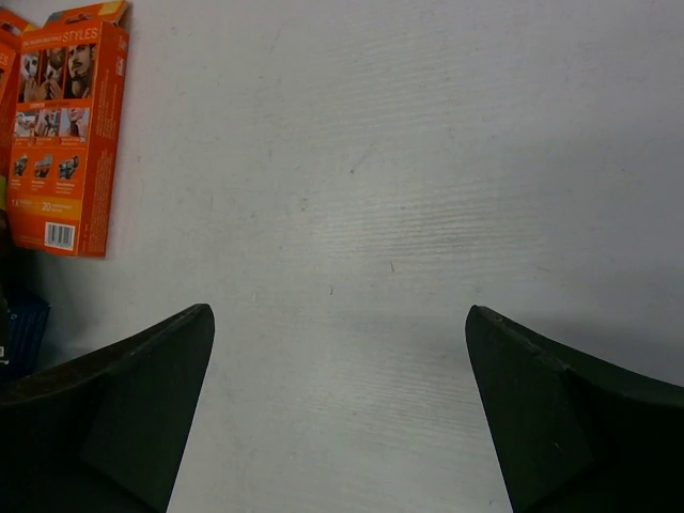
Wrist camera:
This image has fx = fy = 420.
Q1. Estimate the true distance between the spot at pixel column 384, row 67 and the spot at pixel column 471, row 390. Use metres. Tell me briefly.
A1. Around 0.176 m, point to point.

Q2. I need to know: is the spot at pixel column 384, row 67 nearer the camera than the spot at pixel column 517, row 336 is? Answer yes or no.
A2. No.

Q3. Say how far the spot at pixel column 345, row 406 is from the spot at pixel column 98, row 404. Use metres. Tell me briefly.
A3. Around 0.171 m.

Q4. Can you measure the spot at pixel column 39, row 327 to the spot at pixel column 517, row 336 (metres)? Tell me briefly.
A4. They're about 0.387 m apart.

Q5. Which is more close to camera, the spot at pixel column 39, row 327 or the spot at pixel column 471, row 390? Tell me briefly.
A5. Closer: the spot at pixel column 471, row 390

